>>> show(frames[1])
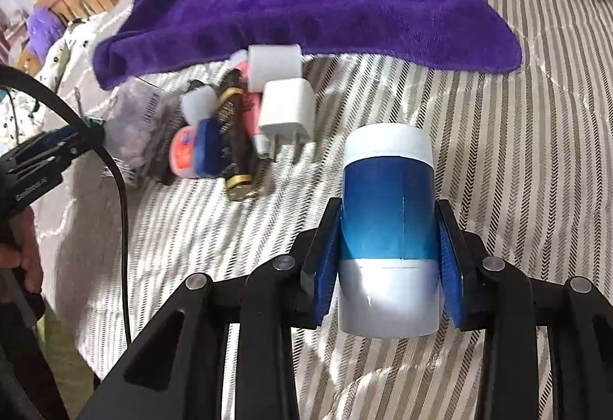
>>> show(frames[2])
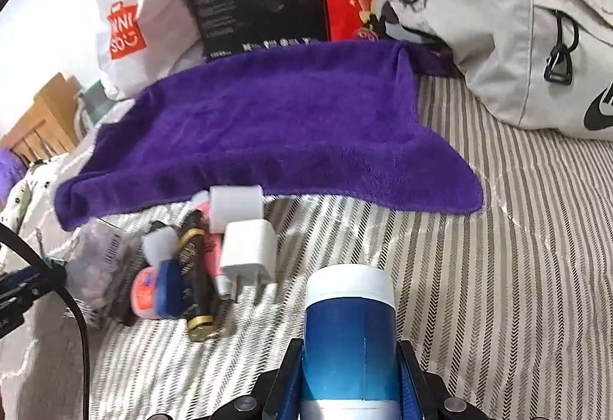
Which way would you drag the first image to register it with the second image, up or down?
down
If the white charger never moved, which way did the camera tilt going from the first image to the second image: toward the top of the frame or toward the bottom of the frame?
toward the top of the frame
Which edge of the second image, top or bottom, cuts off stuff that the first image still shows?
bottom
